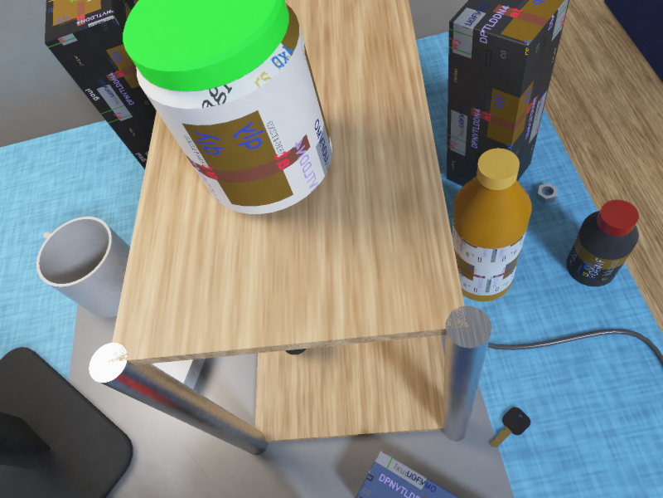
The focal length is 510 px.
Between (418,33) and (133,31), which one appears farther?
(418,33)

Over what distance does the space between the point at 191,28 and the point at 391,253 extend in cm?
14.6

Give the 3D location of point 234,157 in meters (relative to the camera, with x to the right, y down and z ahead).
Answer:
(-0.049, -0.046, 0.252)

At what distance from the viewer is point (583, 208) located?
556mm

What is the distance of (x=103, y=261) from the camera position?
1.750 ft

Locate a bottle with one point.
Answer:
(490, 226)

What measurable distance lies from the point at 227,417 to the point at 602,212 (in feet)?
1.188

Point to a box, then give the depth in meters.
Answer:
[499, 79], 0.438 meters

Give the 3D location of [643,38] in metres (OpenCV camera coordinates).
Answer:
(0.886, -0.596, 1.438)

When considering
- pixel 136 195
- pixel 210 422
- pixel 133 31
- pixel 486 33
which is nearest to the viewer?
pixel 133 31

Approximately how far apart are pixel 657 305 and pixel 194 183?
1.134 metres

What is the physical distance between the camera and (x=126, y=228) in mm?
663

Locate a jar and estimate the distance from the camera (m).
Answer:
[234,96], 0.222 m

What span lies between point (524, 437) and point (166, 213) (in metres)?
0.363

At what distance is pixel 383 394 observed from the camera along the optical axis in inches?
19.20

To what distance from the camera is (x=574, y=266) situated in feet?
1.658

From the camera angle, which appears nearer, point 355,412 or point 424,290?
point 424,290

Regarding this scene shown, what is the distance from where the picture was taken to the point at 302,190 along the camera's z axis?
290mm

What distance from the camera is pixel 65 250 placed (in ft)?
1.927

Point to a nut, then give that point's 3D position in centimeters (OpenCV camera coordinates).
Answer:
[549, 189], at (24.5, -6.7, 57.1)

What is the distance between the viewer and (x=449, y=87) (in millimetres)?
485
